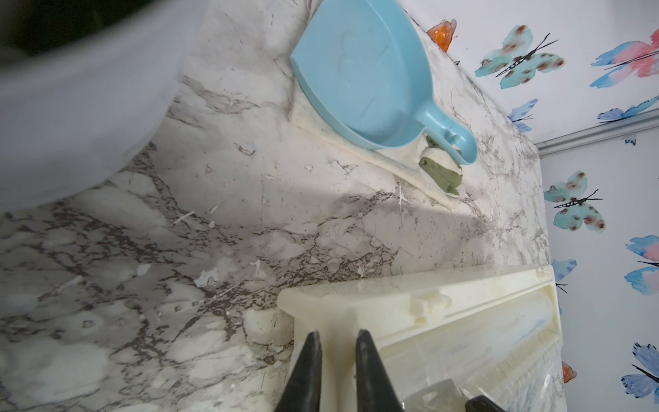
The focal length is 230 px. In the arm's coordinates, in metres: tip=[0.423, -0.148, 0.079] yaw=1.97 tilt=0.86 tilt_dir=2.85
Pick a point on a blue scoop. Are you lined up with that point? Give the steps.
Blue scoop: pixel (358, 57)
Where the gripper would land if it went straight down: (332, 340)
Gap right in the picture ~ 0.066 m
Gap up in the picture ~ 0.190 m
Picture right, in the arm's axes = (cos(yaw), sin(yaw)) = (cos(1.97), sin(1.97)) = (-0.389, 0.921)
Picture up, in the arm's axes = (-sin(yaw), cos(yaw)) = (-0.921, -0.389)
Move = gap right * picture right + gap up * picture up = 0.066 * (-0.389, 0.921) + 0.190 * (-0.921, -0.389) = (-0.201, -0.013) m
Goal = tip + move = (0.423, -0.148) + (-0.201, -0.013) = (0.222, -0.161) m
Length of the move = sqrt((-0.201)**2 + (-0.013)**2) = 0.201 m
Lined up (within 0.02 m)? 0.201 >= 0.02, so no
